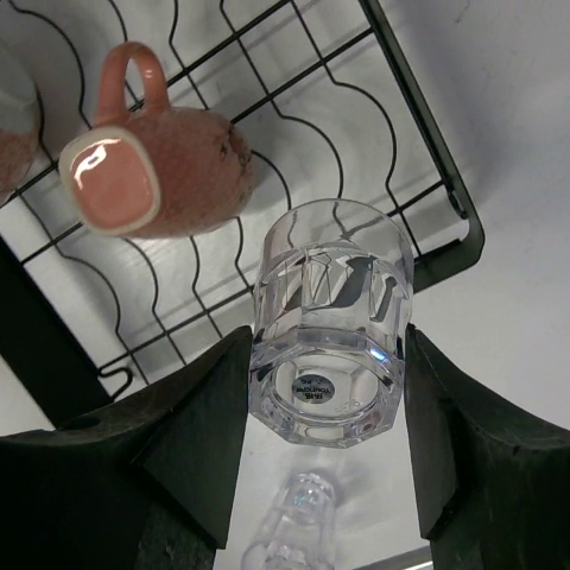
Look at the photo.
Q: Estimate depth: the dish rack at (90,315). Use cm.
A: approximately 33.8 centimetres
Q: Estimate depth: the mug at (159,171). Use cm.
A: approximately 19.1 centimetres
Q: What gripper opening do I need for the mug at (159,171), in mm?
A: approximately 74 millimetres
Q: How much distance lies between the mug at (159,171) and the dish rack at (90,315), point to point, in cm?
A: approximately 19.6 centimetres
